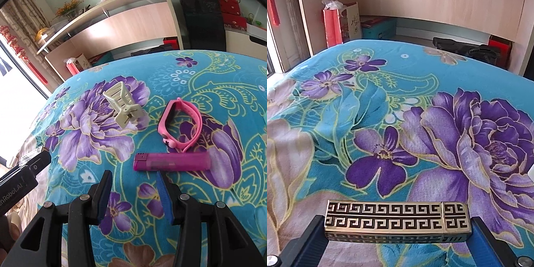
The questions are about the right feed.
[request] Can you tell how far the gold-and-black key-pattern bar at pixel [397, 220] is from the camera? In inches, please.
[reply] 4.0 inches
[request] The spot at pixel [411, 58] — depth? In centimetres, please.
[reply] 33.5 centimetres
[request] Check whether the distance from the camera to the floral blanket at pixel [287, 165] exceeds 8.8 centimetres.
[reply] Yes
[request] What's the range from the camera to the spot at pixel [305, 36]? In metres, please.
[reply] 1.155 metres
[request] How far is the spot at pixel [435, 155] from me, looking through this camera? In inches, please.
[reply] 7.8 inches
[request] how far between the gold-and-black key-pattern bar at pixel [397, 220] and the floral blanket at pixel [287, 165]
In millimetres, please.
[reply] 128 millimetres
